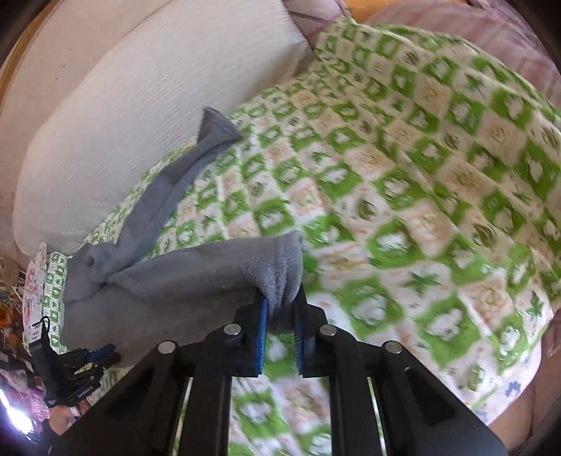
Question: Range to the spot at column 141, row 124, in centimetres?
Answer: From the viewpoint of this photo, the spot at column 141, row 124 is 41 cm away.

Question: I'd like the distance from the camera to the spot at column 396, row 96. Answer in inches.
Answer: The spot at column 396, row 96 has a depth from the camera of 8 in.

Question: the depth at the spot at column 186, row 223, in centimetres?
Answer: Looking through the camera, the spot at column 186, row 223 is about 29 cm away.

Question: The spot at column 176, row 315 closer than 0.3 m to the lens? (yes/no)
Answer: Yes.

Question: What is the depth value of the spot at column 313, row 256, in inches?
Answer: From the viewpoint of this photo, the spot at column 313, row 256 is 7 in away.

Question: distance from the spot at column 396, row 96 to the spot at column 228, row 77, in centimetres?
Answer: Taking depth into account, the spot at column 396, row 96 and the spot at column 228, row 77 are 38 cm apart.

